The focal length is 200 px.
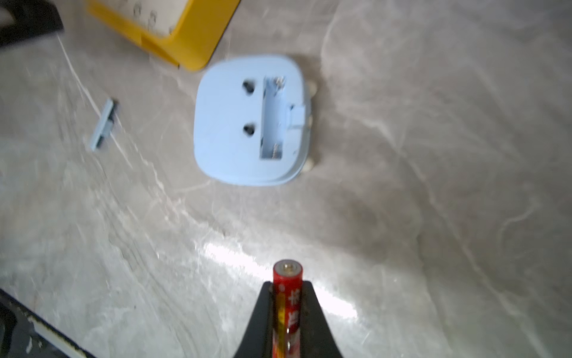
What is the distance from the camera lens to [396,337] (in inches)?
6.05

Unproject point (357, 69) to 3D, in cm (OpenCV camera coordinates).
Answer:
(6.2, -8.6, 17.1)

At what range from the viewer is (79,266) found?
23.4 cm

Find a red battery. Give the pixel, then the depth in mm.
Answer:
(287, 276), 84 mm

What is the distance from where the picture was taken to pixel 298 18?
0.186m

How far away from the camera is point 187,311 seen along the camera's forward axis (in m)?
0.198

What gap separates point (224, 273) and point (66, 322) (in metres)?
0.217

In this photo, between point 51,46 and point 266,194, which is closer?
point 266,194

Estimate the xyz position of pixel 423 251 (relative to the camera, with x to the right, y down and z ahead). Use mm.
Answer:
(105, 51, 152)

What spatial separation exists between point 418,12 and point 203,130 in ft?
0.635

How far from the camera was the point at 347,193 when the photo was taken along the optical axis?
6.59 inches

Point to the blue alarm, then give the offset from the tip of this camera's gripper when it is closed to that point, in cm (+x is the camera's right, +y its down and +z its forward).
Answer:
[229, 124], offset (-4.3, -8.9, 5.8)

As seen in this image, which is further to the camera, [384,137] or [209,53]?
[209,53]

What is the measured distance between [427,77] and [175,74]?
0.238m

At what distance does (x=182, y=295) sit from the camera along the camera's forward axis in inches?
7.87

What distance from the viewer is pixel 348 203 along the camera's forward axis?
0.167 meters

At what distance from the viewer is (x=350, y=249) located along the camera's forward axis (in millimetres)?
165

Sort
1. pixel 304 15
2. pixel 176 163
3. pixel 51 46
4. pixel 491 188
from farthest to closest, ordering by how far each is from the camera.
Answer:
pixel 51 46 > pixel 176 163 > pixel 304 15 > pixel 491 188
